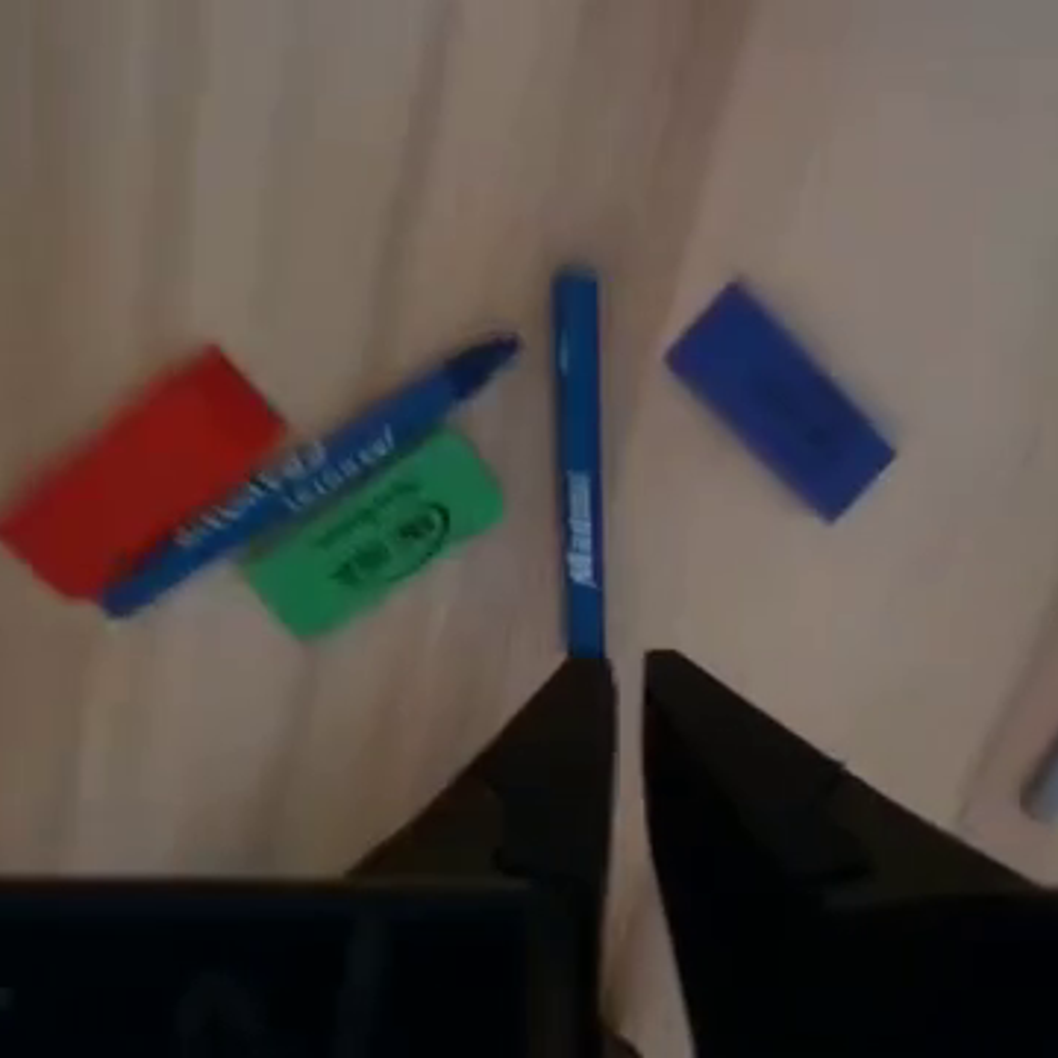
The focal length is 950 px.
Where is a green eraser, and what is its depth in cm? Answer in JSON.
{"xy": [427, 501], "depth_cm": 17.9}
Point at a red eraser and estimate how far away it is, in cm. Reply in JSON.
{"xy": [186, 439], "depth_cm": 16.5}
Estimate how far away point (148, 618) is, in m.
0.179
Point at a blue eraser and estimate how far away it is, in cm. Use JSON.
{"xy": [742, 362], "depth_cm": 18.3}
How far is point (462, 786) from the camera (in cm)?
7.2
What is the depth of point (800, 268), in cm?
18.4
